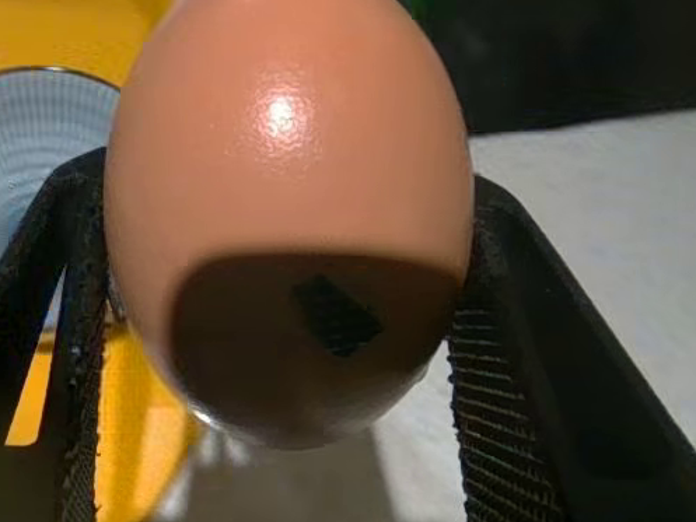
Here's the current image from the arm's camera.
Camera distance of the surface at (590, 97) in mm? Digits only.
493
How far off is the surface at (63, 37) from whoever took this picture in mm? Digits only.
435
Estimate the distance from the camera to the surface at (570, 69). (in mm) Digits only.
496
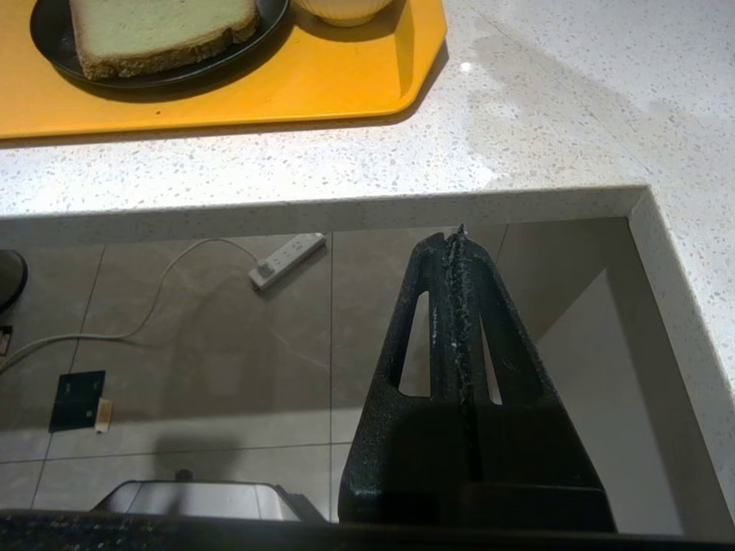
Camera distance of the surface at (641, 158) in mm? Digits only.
327
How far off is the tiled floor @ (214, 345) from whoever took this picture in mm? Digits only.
1192
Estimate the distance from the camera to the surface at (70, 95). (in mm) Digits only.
382
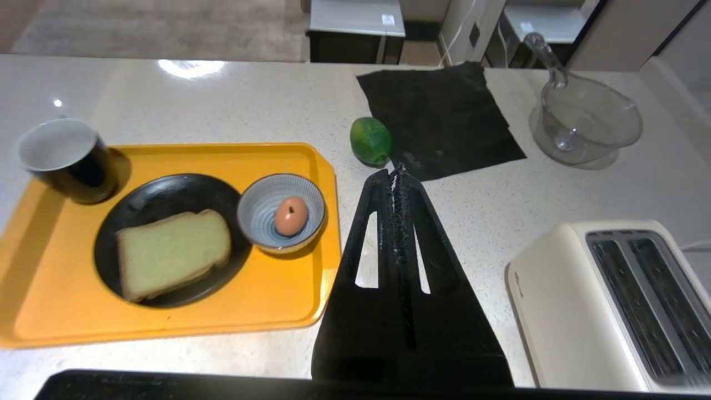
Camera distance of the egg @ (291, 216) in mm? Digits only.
481
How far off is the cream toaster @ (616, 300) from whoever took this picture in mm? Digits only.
331
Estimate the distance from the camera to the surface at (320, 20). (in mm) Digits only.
1759
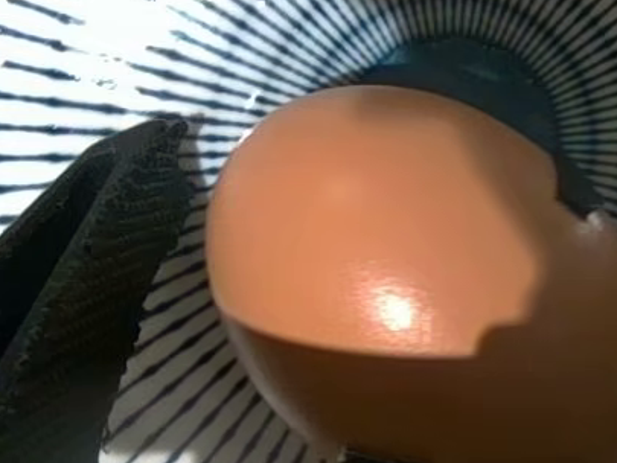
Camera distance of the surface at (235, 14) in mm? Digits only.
123
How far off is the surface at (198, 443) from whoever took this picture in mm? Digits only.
139
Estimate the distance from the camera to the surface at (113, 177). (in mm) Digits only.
109
